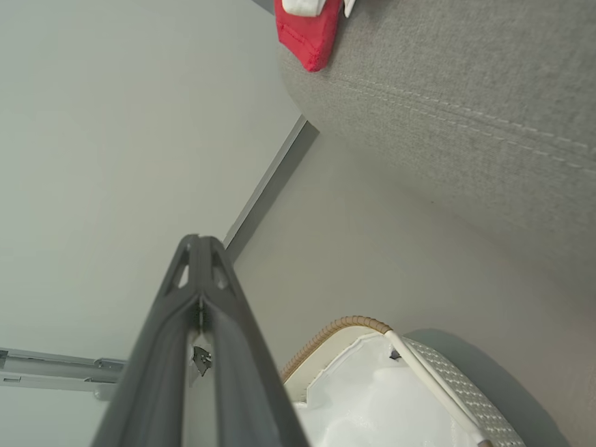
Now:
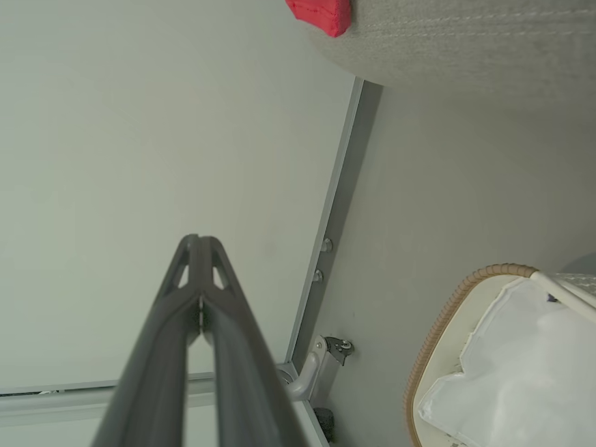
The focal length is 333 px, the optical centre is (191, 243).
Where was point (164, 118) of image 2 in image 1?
[113, 81]
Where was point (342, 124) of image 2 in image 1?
[271, 160]
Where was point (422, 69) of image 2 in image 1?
[370, 129]
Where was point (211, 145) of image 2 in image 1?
[152, 129]
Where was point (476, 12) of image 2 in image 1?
[435, 96]
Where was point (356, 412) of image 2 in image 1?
[201, 421]
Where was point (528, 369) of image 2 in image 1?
[356, 411]
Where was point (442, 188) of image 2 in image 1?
[331, 244]
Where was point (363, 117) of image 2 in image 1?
[290, 161]
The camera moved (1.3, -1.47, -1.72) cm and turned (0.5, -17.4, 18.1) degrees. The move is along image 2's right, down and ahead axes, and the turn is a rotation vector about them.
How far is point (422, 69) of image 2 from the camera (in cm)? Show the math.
Match in image 1: (370, 129)
Lens distortion: too large to triangulate
Depth by eye: about 22.3 cm
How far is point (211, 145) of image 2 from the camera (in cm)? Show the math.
Match in image 1: (152, 129)
Lens distortion: small
With the camera's turn undone = (152, 129) rotated by (-0.5, 17.4, -18.1) degrees = (219, 135)
Shift in y = 135 - 145 = -10 px
Pixels from centre = 135 - 243 = -108 px
Depth = (focal length * move down - pixels from centre * move ahead) / shift = (333 * (-1.47) - (-108) * (-1.72)) / (-10) = (-489.51 - 185.76) / (-10) = -675.27 / (-10) = 67.5 cm
